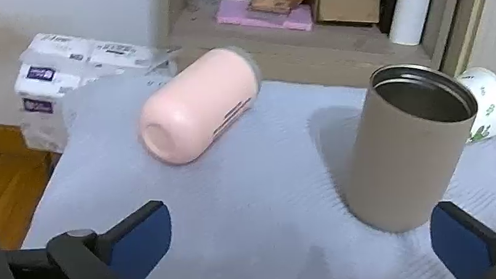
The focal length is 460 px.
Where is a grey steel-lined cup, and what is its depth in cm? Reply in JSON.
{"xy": [414, 171], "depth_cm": 29.2}
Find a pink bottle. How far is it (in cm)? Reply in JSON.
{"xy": [182, 118], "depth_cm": 33.9}
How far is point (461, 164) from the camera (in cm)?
41.2
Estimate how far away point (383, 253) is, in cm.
30.9
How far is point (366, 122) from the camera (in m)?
0.303
